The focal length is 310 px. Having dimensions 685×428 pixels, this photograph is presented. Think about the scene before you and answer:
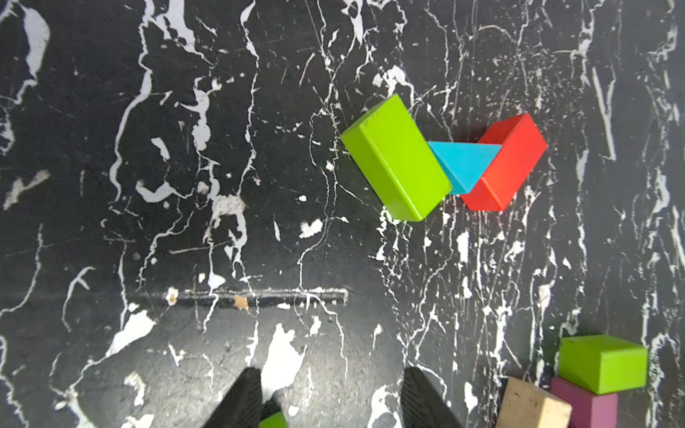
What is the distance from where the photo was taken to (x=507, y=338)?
23.7 cm

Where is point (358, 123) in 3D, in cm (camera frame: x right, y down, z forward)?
(0.8, -4.5, 16.5)

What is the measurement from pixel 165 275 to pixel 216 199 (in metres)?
0.04

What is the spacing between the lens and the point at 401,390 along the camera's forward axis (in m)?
0.20

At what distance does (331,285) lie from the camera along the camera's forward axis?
0.600ft

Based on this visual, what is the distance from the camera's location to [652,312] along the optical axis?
30.9cm

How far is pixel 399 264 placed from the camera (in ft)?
0.66

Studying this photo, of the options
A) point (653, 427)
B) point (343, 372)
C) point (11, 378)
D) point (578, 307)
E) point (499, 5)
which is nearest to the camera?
point (11, 378)

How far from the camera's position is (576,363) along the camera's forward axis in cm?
24.5

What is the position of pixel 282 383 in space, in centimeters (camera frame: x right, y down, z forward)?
(-3.3, 8.7, 17.3)

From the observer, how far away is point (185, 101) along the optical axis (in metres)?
0.15

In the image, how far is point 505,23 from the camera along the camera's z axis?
0.23m

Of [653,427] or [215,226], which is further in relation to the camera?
[653,427]

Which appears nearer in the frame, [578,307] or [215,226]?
[215,226]

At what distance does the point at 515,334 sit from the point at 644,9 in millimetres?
316

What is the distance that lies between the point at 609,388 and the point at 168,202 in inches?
12.45

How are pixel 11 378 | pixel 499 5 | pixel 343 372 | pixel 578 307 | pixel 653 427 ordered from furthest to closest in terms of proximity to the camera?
pixel 653 427 > pixel 578 307 > pixel 499 5 > pixel 343 372 > pixel 11 378

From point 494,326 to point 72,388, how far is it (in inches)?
9.78

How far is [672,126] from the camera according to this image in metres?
0.32

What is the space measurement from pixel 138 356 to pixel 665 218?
45.0cm

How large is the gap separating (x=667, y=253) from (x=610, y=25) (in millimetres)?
212

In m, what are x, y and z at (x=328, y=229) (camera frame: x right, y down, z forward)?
(-0.009, 0.008, 0.182)

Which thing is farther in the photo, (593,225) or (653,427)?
(653,427)
